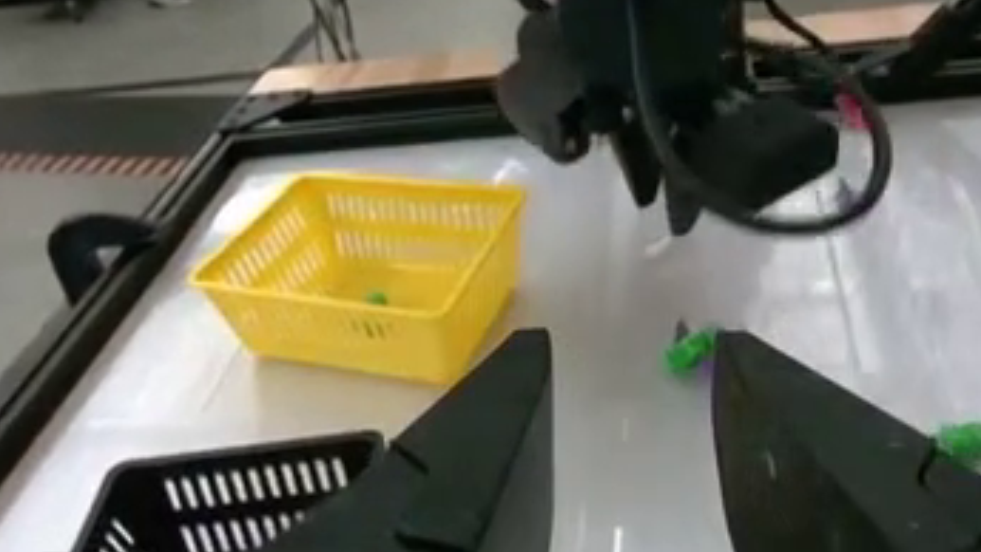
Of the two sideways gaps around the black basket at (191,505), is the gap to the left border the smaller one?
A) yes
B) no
A
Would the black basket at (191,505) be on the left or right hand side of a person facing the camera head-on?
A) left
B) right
B
